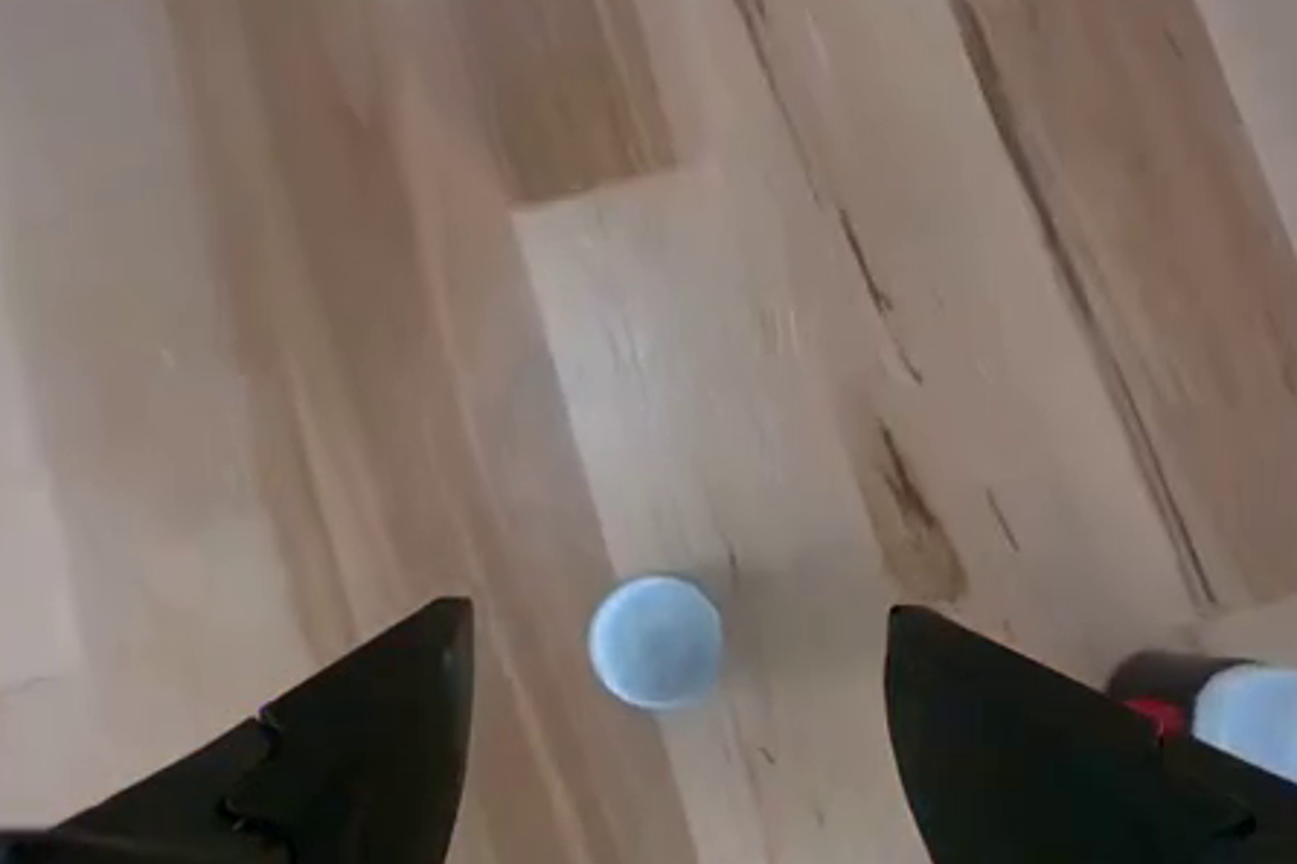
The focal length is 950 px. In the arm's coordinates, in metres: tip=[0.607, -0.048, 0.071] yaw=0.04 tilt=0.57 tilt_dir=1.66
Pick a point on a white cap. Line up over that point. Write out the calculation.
White cap: pixel (658, 641)
Spot straight below the gripper: (695, 655)
Gap right in the picture ~ -0.005 m
Gap up in the picture ~ 0.002 m
Picture right, in the arm's axes = (cos(yaw), sin(yaw)) = (cos(0.04), sin(0.04)) = (0.999, 0.040)
Picture up, in the arm's axes = (-sin(yaw), cos(yaw)) = (-0.040, 0.999)
Move = gap right * picture right + gap up * picture up = -0.005 * (0.999, 0.040) + 0.002 * (-0.040, 0.999) = (-0.005, 0.002) m
New position = tip + move = (0.607, -0.048) + (-0.005, 0.002) = (0.602, -0.046) m
Distance to move = sqrt((-0.005)**2 + 0.002**2) = 0.005 m
Already lined up (within 0.02 m)? 0.005 < 0.02, so yes
